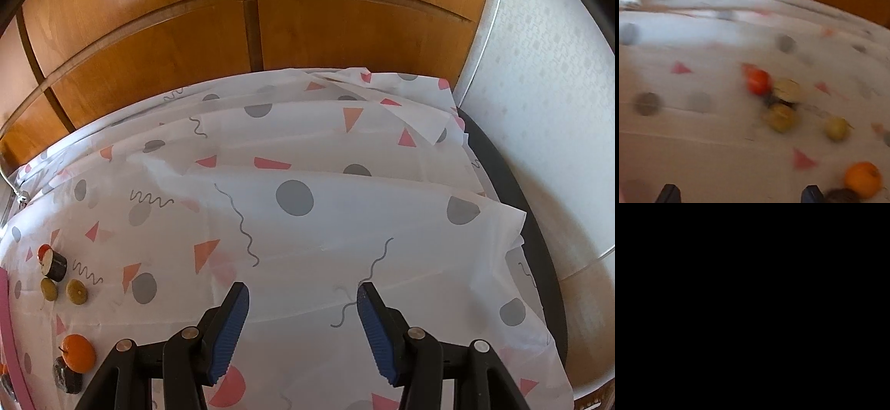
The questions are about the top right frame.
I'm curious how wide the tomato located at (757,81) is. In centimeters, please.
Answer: 2.7 centimeters
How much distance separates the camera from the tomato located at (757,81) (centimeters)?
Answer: 26.9 centimeters
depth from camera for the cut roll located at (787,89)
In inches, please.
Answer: 10.5 inches
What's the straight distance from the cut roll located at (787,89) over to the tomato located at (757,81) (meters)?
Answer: 0.034 meters
